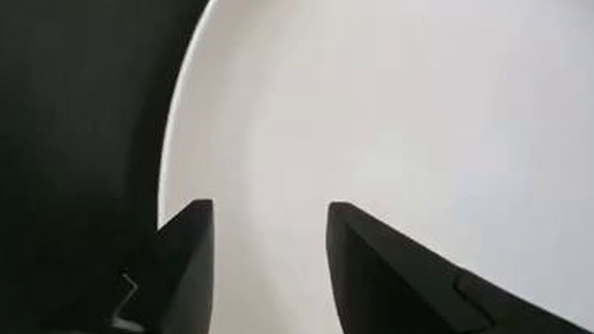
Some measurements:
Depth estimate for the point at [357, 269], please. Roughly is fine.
roughly 0.09 metres

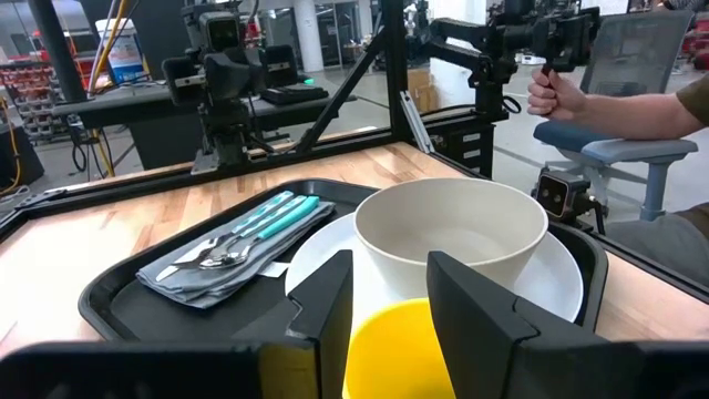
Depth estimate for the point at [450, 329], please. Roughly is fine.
roughly 0.09 metres

